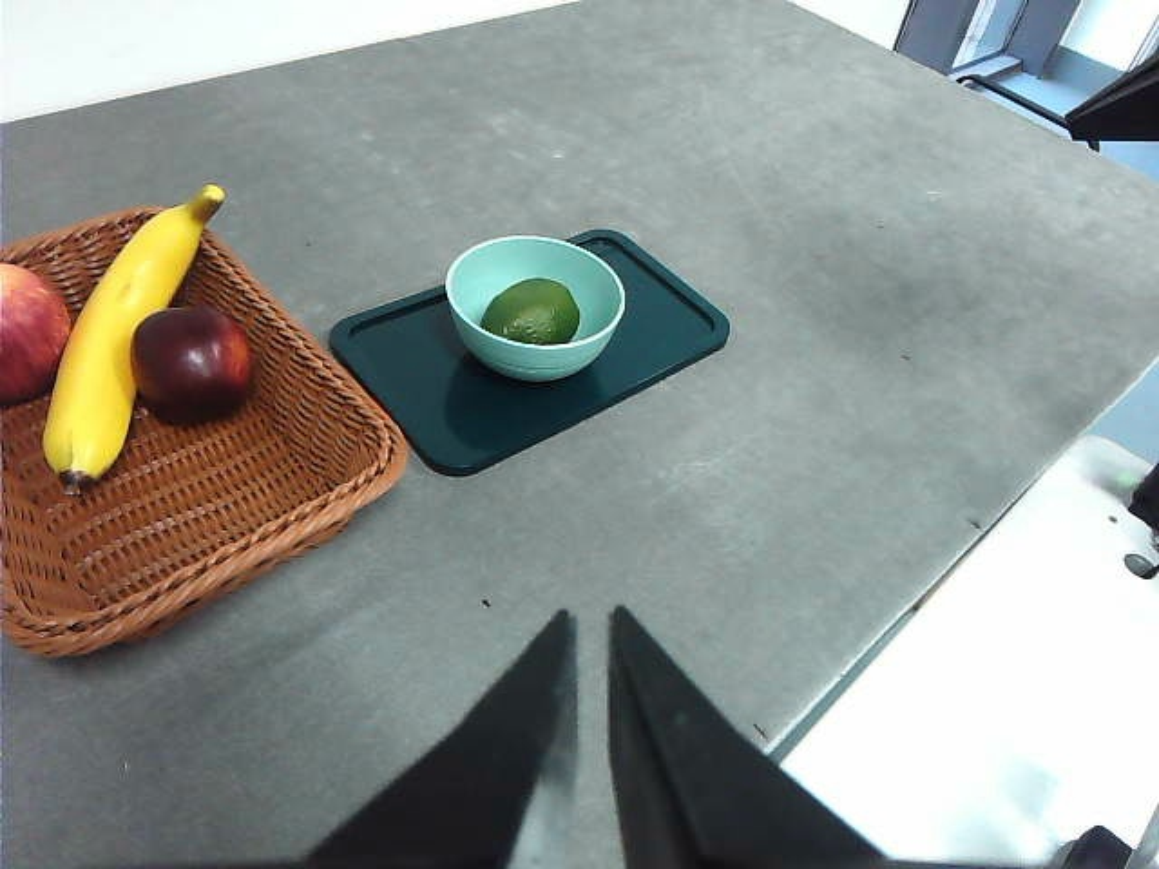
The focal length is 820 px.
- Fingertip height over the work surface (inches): 11.4
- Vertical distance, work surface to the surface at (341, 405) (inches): 2.2
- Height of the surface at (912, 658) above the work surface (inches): 0.0
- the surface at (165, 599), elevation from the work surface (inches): 2.3
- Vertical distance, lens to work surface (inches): 15.8
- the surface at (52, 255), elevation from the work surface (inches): 2.2
